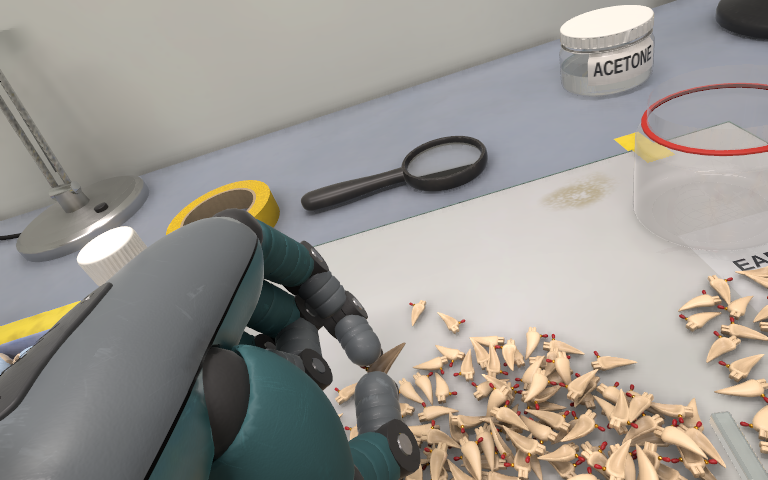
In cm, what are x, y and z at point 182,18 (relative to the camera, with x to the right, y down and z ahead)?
(-25.6, -28.1, 59.7)

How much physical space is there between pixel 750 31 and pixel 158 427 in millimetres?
636

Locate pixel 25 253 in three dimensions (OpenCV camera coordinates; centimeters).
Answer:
(-43.2, 1.6, 56.6)

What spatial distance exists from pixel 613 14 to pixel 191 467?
0.55 meters

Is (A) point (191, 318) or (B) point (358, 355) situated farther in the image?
(B) point (358, 355)

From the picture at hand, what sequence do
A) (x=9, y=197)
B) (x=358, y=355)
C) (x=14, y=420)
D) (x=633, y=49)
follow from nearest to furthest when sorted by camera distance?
(x=14, y=420)
(x=358, y=355)
(x=633, y=49)
(x=9, y=197)

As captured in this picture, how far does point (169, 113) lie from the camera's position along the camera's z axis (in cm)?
66.5

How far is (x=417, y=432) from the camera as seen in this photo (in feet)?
0.82

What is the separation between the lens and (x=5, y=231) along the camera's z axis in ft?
2.24

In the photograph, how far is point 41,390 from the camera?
75mm

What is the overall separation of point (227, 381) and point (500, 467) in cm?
17.6

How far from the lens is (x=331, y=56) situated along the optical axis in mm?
642

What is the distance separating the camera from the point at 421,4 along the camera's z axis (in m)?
0.61

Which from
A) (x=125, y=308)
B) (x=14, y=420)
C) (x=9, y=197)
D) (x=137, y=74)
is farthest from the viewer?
(x=9, y=197)

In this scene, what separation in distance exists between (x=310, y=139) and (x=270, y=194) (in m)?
0.17

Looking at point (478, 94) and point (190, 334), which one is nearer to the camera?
point (190, 334)

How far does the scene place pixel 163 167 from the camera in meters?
0.71

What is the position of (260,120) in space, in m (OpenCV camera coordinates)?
(-0.180, -0.174, 0.684)

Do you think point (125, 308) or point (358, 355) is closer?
point (125, 308)

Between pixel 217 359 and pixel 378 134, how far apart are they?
0.50 meters

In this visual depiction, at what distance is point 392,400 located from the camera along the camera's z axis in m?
0.16

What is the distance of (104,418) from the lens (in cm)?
7.1

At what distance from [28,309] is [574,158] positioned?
1.834 feet
